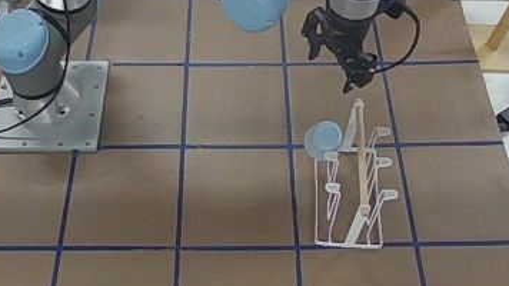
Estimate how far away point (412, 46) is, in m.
1.323
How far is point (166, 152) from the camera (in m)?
1.173
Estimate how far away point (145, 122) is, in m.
1.216
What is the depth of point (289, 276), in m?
1.030
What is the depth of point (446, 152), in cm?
116.2
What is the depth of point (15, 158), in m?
1.164
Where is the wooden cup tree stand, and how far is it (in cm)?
(508, 47), 140.0 cm
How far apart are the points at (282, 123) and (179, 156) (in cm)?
24.7
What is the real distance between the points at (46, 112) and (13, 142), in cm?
10.5
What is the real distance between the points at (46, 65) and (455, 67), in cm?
94.4
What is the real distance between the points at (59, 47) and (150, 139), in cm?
27.1
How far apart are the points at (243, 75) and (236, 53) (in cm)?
6.9
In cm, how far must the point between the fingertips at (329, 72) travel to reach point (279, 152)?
26.9
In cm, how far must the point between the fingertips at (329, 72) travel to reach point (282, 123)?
27.3
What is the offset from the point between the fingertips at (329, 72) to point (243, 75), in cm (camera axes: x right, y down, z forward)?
-14.9, -5.5, 33.0
